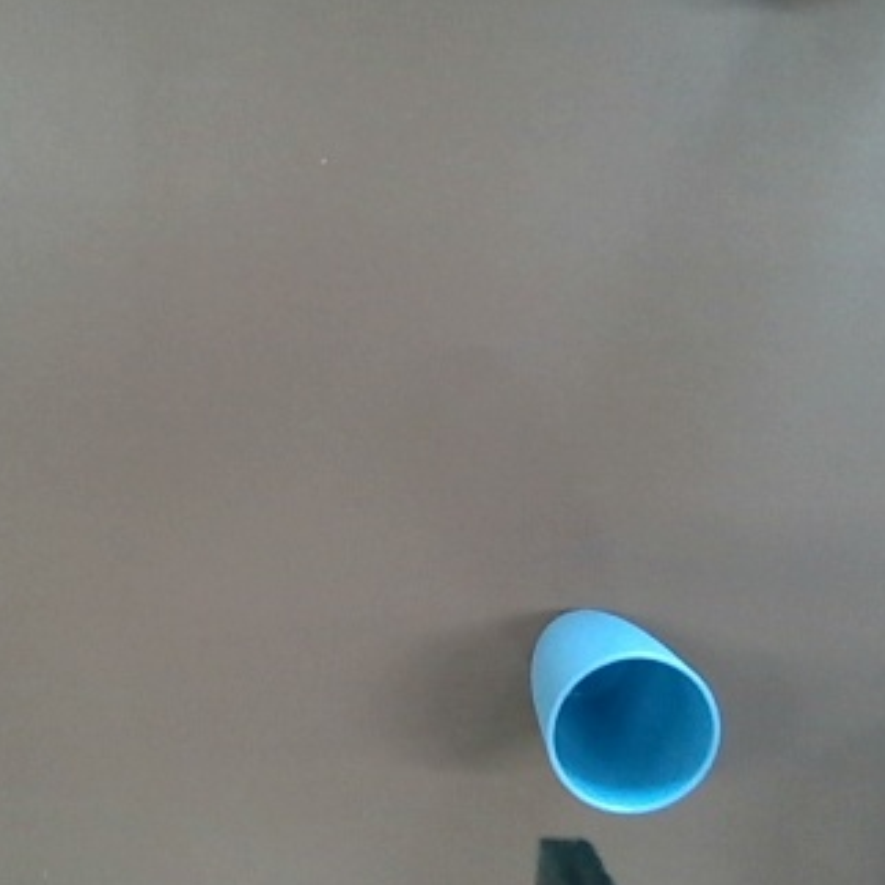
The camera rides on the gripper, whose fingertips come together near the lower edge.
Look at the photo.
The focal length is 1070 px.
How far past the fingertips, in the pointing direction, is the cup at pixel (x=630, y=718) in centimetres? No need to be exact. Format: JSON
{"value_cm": 38}
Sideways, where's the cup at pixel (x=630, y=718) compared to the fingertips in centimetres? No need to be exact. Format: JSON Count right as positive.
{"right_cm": 18}
